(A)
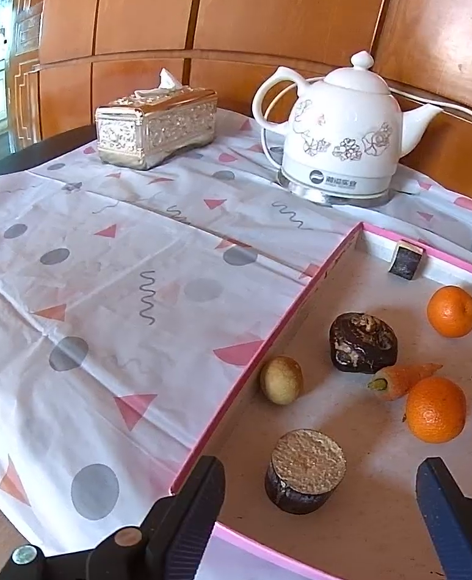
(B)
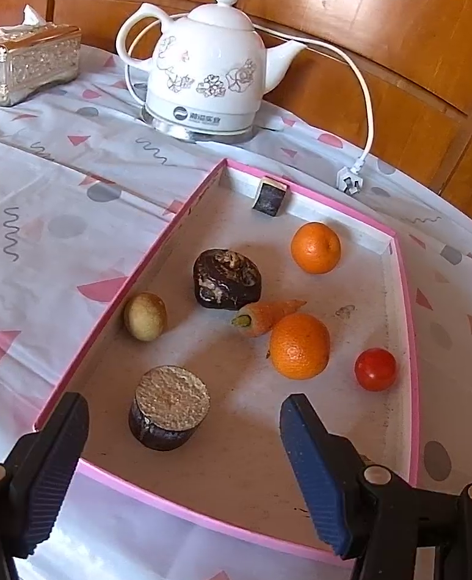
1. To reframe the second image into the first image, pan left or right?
left
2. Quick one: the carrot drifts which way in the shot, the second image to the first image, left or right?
right
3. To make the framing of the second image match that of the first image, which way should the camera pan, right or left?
left
